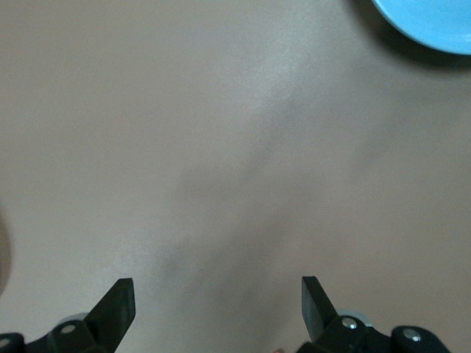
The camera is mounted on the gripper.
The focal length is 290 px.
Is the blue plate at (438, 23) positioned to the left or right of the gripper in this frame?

Right.

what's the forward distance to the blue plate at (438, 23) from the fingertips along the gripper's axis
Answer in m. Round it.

0.09 m.

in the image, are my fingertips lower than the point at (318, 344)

No.

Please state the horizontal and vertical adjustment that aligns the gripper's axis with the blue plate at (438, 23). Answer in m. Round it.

Right 0.18 m, up 0.18 m.

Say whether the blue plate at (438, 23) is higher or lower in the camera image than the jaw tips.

Higher.

